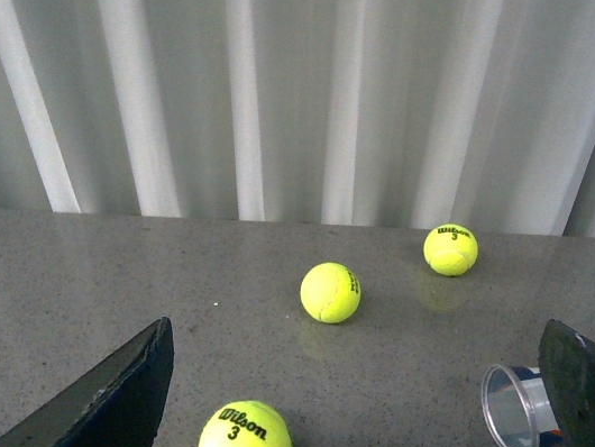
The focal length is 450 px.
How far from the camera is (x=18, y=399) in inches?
15.71

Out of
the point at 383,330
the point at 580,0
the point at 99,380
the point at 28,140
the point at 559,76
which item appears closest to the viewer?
the point at 99,380

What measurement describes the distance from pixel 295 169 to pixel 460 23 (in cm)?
29.6

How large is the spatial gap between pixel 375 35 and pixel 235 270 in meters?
0.347

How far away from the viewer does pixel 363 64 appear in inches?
22.79

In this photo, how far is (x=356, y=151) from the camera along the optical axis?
63.8 centimetres

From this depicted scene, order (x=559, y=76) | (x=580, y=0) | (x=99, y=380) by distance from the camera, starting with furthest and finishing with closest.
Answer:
1. (x=559, y=76)
2. (x=580, y=0)
3. (x=99, y=380)

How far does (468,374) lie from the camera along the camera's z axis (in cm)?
44.3

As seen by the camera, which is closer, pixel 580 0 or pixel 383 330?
pixel 383 330

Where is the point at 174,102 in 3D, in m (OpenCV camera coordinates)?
(-0.170, -0.167, 0.633)

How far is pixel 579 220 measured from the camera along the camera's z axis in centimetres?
71.5

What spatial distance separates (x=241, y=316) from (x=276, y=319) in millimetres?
40

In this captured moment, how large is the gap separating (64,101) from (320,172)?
0.372 metres

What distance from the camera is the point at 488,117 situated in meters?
0.626

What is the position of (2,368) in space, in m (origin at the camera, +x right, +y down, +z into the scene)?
(-0.283, 0.140, 0.430)

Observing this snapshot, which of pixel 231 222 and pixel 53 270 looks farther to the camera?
pixel 231 222

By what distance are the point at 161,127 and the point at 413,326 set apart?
431mm

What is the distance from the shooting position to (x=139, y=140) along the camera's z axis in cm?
65.1

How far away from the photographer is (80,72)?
630 millimetres

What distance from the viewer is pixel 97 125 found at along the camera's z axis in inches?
26.50

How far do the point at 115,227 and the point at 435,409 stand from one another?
1.676 feet

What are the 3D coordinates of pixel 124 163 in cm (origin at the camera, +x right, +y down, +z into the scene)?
(-26.5, -9.1, 69.6)

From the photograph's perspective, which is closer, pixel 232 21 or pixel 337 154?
pixel 232 21
